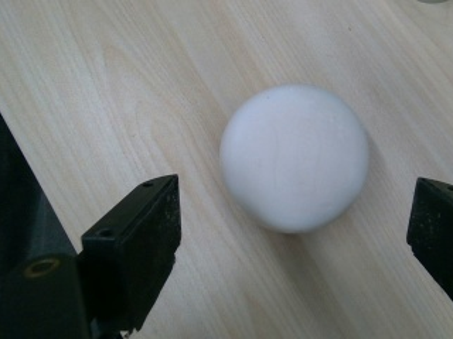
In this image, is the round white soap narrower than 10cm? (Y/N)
Y
